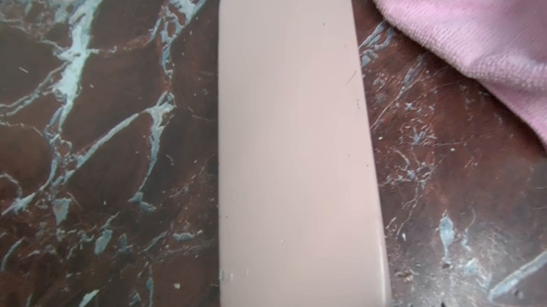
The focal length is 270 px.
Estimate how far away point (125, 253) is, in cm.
14.2
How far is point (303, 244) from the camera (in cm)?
10.8
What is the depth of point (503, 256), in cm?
13.1
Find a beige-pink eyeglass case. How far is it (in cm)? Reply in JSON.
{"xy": [304, 256], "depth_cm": 10.7}
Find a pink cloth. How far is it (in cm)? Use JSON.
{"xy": [539, 30], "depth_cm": 15.0}
